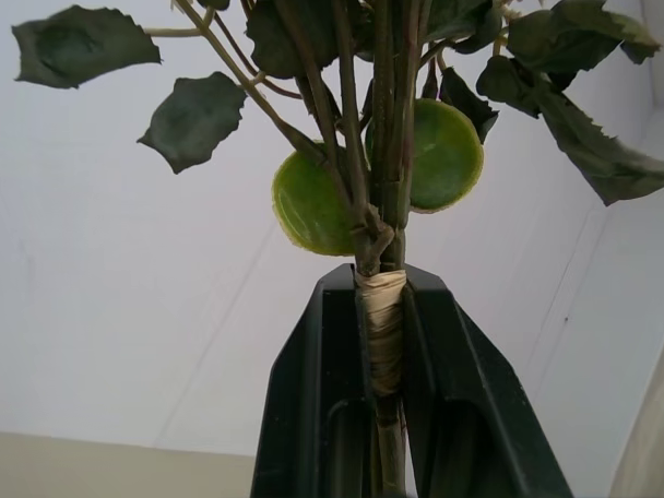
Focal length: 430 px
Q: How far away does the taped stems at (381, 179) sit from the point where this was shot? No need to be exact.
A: ~9 centimeters
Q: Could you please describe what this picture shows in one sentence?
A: A dark gripper holds a bundle of stems wrapped in tan material, with green leaves and two round green pieces above, against a pale background.
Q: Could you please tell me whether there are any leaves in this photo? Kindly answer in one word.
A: Yes
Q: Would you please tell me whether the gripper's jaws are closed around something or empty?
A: The gripper's jaws are closed around a wrapped bundle of stems.
